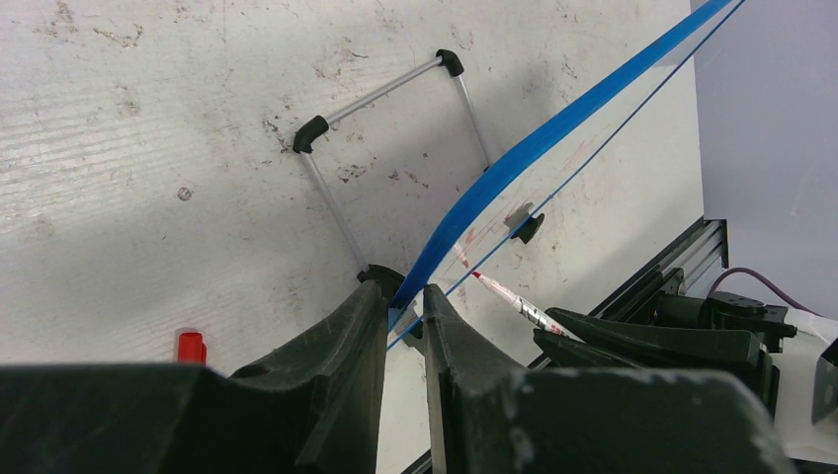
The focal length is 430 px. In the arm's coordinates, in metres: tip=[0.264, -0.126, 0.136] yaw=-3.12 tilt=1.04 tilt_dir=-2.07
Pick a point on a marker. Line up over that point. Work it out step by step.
Marker: at (525, 308)
Spot straight below the gripper: (266, 263)
Offset right in the picture ~ 0.154 m
Offset up in the picture ~ -0.034 m
Picture right, in the arm's axes = (cos(yaw), sin(yaw)) = (cos(-3.12), sin(-3.12)) = (-1.000, -0.022)
Picture up, in the arm's axes = (-sin(yaw), cos(yaw)) = (0.022, -1.000)
Move = offset right * picture right + offset up * picture up = 0.154 * (-1.000, -0.022) + (-0.034) * (0.022, -1.000) = (-0.155, 0.031) m
New position = tip + move = (0.264, -0.126) + (-0.155, 0.031) = (0.109, -0.095) m
Distance to move = sqrt((-0.155)**2 + 0.031**2) = 0.158 m
Lined up before the move (within 0.02 m)? 0.158 >= 0.02, so no
